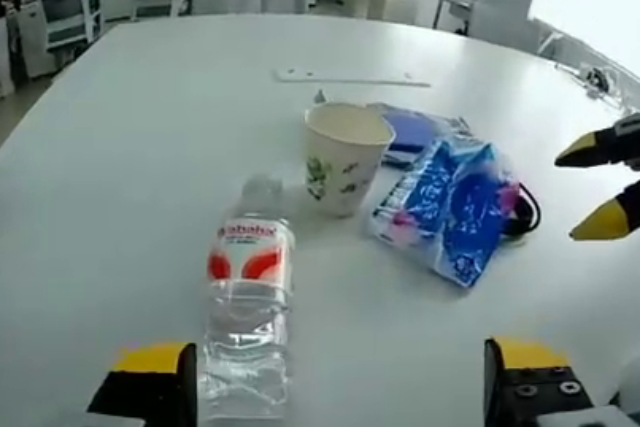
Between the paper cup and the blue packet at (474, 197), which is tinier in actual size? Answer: the paper cup
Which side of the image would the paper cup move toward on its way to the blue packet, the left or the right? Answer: right
